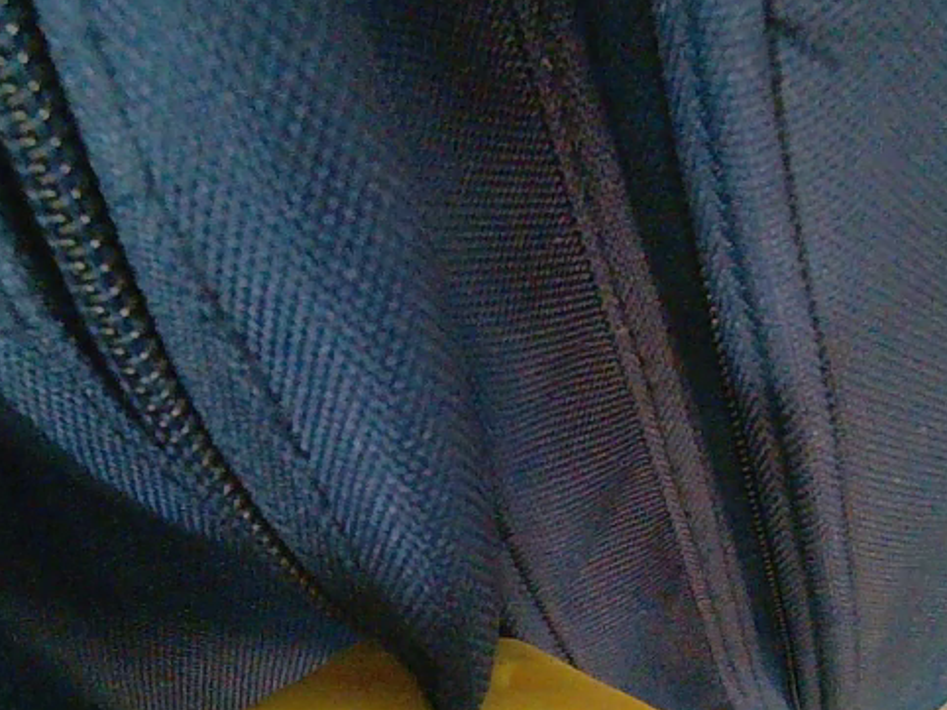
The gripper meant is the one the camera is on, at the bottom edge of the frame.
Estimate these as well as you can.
> Check whether the large navy blue backpack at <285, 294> sits less than 2.8 cm away from the jaw tips. Reply YES or NO.
NO
> Report the horizontal and vertical correction that brings the gripper in line with the zipper track at <20, 83>.
3.0 cm to the left; 6.9 cm up
> What's the distance to the zipper track at <20, 83> from the camera position?
roughly 5.1 cm
